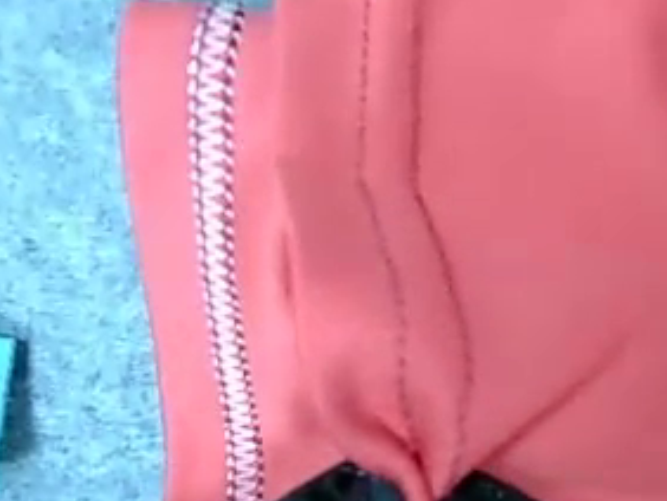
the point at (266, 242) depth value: 15 cm
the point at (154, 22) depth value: 15 cm
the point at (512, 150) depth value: 15 cm
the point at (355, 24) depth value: 14 cm
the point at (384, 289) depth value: 15 cm
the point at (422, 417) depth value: 14 cm
